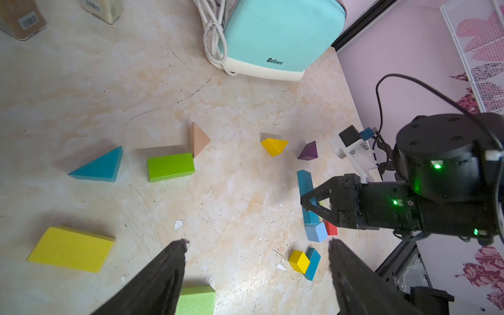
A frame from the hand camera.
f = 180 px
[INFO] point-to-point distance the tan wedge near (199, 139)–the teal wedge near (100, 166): 12.6 centimetres.
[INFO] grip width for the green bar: 3.1 centimetres.
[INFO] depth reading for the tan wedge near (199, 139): 28.3 centimetres.
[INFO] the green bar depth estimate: 24.9 centimetres.
